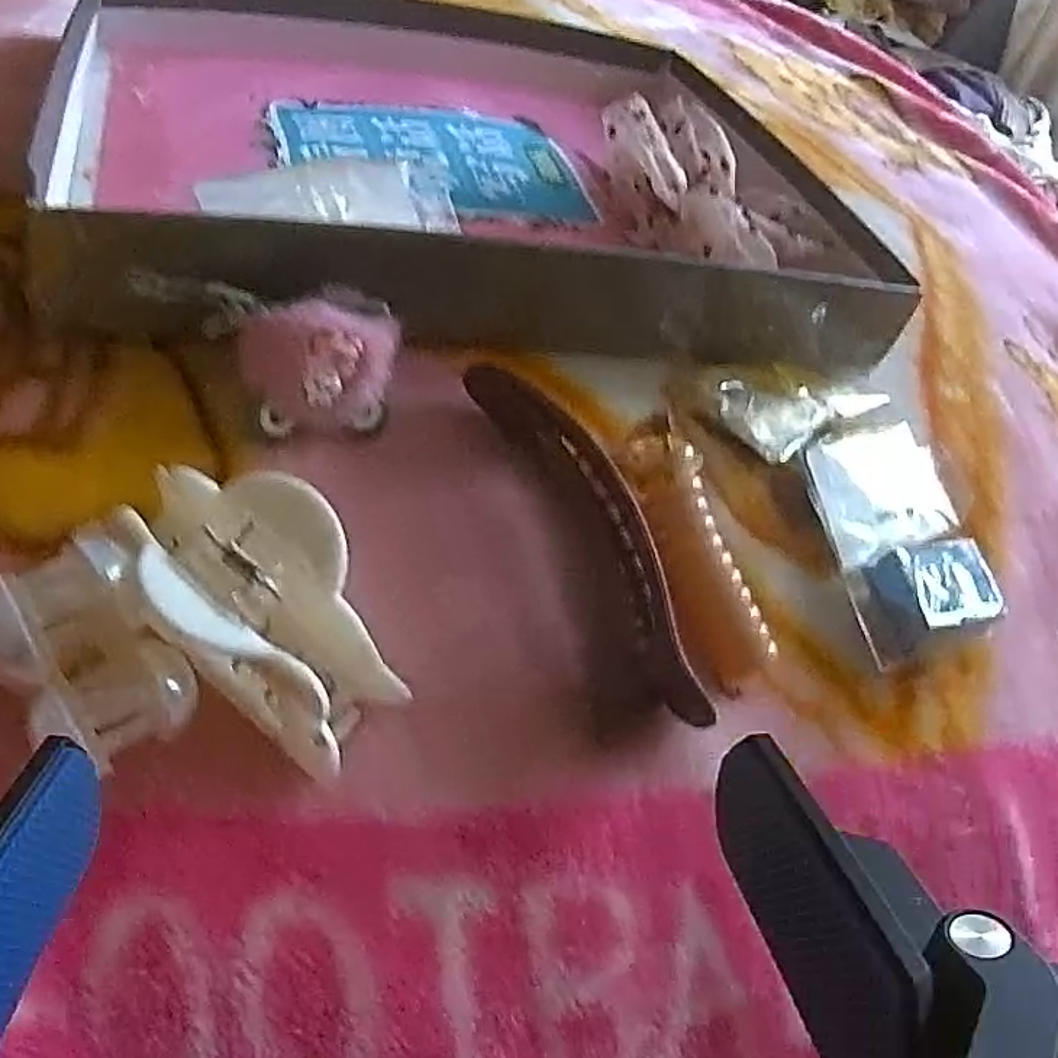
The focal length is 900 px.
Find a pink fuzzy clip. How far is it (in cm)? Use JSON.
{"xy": [325, 360], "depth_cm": 20.9}
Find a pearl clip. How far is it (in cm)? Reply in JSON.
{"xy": [709, 563], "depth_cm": 22.4}
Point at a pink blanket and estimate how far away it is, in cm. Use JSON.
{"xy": [260, 1048], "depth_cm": 14.7}
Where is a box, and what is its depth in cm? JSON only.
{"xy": [463, 294], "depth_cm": 24.4}
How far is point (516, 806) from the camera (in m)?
0.19
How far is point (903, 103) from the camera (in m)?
0.63
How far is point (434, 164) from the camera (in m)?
0.33
